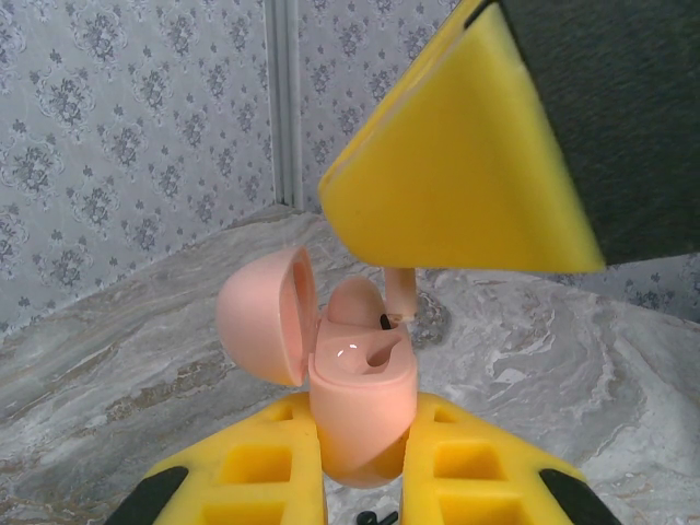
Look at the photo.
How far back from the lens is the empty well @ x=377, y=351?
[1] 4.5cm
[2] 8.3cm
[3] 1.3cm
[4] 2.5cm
[2] 8.3cm
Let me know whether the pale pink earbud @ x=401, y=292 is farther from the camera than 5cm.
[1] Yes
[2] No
[1] Yes
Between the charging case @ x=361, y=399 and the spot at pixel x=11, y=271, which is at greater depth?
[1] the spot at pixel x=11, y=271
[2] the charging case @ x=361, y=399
[1] the spot at pixel x=11, y=271
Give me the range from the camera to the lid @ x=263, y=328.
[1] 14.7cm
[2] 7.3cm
[2] 7.3cm
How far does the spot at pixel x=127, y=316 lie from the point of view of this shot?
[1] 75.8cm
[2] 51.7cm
[2] 51.7cm
